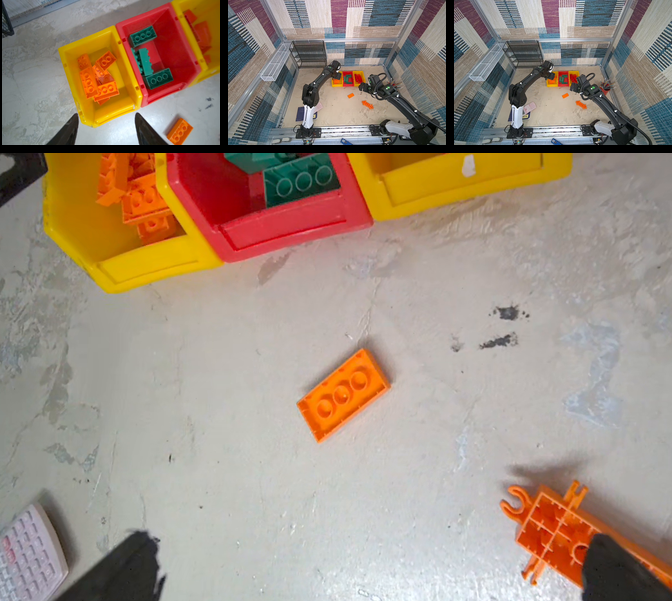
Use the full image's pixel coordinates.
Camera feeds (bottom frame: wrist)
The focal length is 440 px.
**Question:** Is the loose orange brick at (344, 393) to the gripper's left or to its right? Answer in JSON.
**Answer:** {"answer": "left"}

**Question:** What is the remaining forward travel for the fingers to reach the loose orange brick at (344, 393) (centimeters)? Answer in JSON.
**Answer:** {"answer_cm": 19.2}

